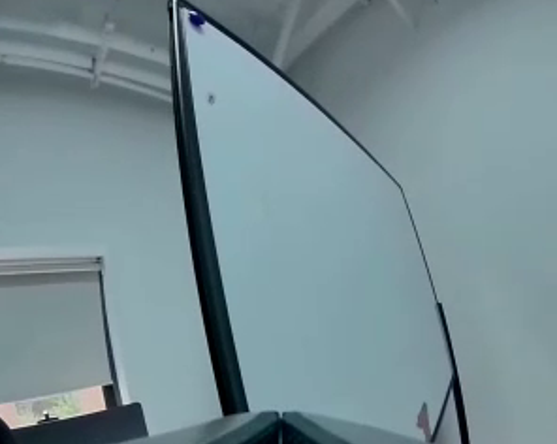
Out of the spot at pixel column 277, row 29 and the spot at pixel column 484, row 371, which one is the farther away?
The spot at pixel column 277, row 29
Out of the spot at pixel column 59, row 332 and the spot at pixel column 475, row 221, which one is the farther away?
The spot at pixel column 475, row 221
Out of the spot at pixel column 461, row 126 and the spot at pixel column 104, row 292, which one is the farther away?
The spot at pixel column 461, row 126
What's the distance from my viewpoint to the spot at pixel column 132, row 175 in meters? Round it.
1.6 meters
